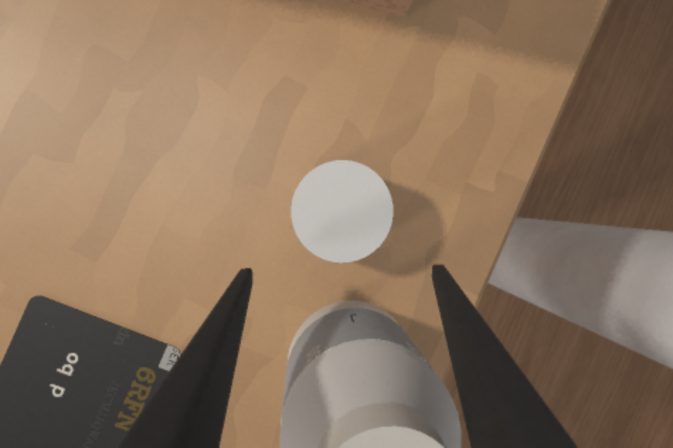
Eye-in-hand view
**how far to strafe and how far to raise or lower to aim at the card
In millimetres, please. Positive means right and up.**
-91, -51

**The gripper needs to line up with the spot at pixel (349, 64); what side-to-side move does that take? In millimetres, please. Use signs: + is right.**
3

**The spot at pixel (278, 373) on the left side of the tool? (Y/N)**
Y.

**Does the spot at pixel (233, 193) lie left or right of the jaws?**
left

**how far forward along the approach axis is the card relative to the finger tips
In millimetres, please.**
22

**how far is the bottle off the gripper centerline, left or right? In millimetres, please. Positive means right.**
4

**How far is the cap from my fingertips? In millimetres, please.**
22

